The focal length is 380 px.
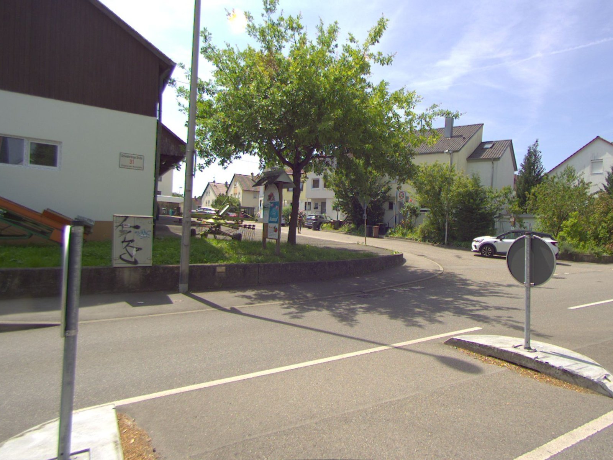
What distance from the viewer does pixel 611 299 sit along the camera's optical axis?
8.25m

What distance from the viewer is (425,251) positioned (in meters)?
19.2

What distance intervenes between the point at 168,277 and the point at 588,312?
8538 millimetres

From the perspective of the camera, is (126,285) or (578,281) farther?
(578,281)

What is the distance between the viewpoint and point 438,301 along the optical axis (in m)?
7.88

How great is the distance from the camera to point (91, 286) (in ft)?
25.2

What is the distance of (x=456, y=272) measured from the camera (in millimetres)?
12836

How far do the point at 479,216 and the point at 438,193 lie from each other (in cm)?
358

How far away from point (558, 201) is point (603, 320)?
2054 cm

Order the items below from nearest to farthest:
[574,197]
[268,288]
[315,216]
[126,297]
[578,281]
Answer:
[126,297]
[268,288]
[578,281]
[574,197]
[315,216]

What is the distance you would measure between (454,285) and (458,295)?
1.70 meters

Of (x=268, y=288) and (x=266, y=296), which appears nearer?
(x=266, y=296)

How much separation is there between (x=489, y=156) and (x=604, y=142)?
1594 centimetres

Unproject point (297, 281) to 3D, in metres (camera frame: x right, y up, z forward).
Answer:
(-0.21, -1.27, 9.68)

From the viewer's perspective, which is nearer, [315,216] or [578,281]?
[578,281]

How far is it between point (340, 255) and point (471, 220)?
50.2ft

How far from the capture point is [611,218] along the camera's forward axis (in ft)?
69.8

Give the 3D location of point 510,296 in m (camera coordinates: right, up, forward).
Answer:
(4.76, -1.51, 8.51)

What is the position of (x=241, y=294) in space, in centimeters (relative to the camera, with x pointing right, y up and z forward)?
(-140, -135, 834)

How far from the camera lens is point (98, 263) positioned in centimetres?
782

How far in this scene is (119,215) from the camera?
7.79m

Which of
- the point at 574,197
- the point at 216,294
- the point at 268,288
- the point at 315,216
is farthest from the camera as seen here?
the point at 315,216

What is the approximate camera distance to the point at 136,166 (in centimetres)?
1139
